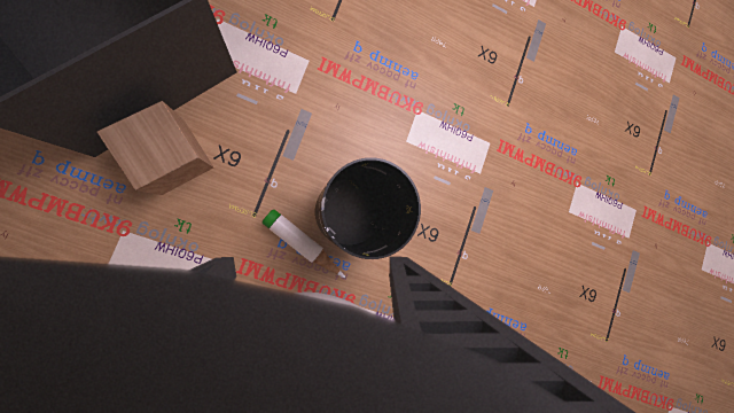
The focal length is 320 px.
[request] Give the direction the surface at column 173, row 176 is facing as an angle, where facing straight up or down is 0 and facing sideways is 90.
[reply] roughly 89 degrees
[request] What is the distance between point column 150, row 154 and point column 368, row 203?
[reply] roughly 6.8 inches
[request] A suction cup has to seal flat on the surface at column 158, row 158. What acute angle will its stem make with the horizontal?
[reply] roughly 90 degrees
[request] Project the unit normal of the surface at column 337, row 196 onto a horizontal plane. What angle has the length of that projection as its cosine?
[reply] roughly 90 degrees
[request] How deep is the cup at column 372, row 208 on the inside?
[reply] roughly 3.7 inches
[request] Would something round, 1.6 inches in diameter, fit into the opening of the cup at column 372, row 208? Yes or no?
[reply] yes
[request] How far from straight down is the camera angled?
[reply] roughly 12 degrees
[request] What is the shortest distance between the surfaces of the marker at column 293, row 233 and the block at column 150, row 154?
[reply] roughly 2.4 inches
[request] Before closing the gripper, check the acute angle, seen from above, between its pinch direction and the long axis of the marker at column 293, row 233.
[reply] roughly 40 degrees
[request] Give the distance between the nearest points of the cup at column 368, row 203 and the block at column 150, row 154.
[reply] roughly 3.6 inches
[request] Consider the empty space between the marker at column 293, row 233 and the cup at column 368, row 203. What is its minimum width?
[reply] roughly 0.4 inches
